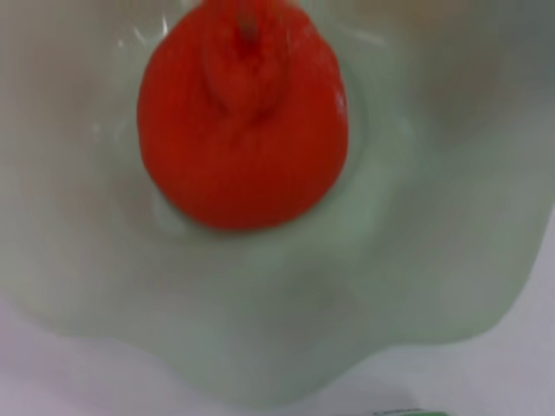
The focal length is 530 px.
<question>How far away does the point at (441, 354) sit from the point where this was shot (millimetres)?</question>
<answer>206 millimetres</answer>
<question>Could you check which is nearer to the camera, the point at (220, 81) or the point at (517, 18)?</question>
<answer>The point at (220, 81)</answer>
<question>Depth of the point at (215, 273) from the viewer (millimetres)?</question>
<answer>212 millimetres</answer>
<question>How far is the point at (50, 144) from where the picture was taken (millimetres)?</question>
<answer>206 millimetres</answer>
